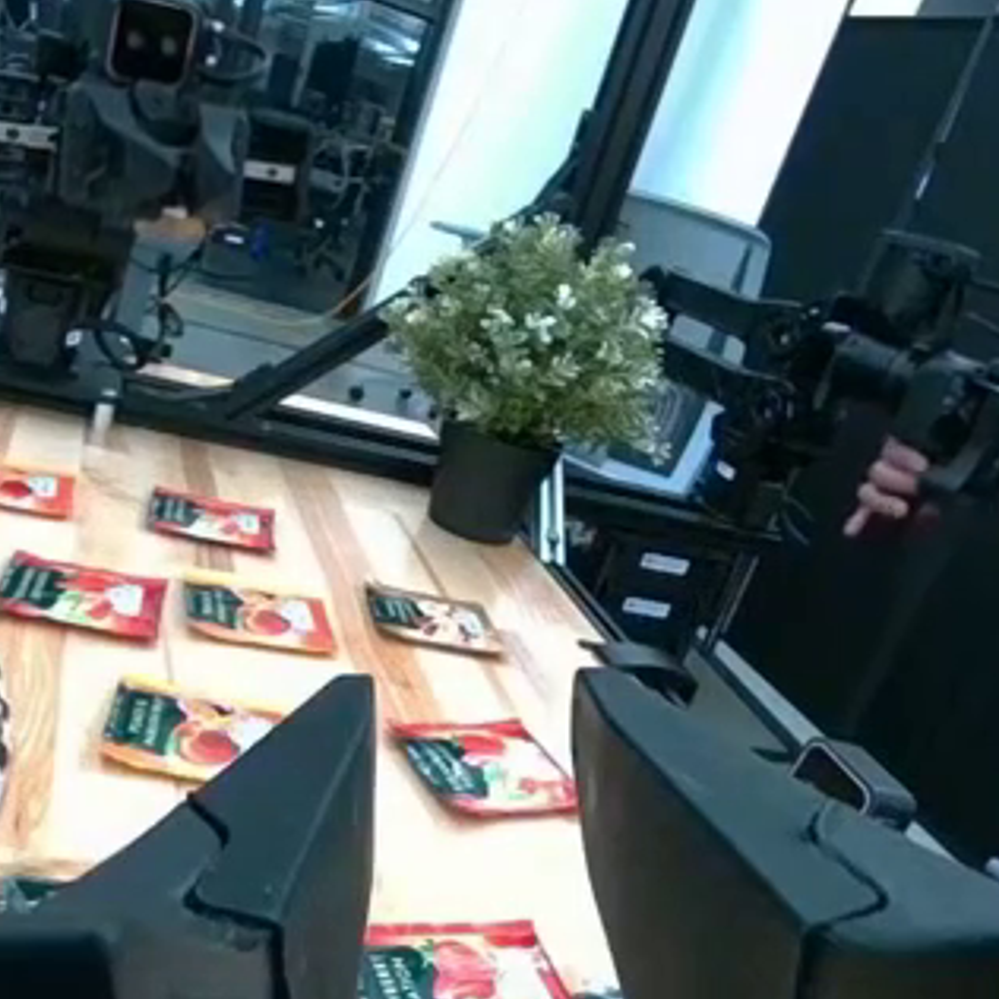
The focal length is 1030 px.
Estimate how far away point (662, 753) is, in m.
0.083
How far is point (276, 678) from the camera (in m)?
0.472
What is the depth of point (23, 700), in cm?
40.0
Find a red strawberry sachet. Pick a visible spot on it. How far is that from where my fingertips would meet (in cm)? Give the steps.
Where the fingertips would meet: pixel (484, 723), depth ≈ 11.0 cm
Red strawberry sachet: pixel (55, 592), depth ≈ 47.7 cm
Ahead = object depth − fingertip depth = 47.7 − 11.0 = 36.7 cm
Right of the fingertips ≈ -16.5 cm
Down from the fingertips ≈ 0.4 cm
Total distance = √(ahead² + right² + down²) = √(36.7² + (-16.5)² + 0.4²) = 40.2 cm
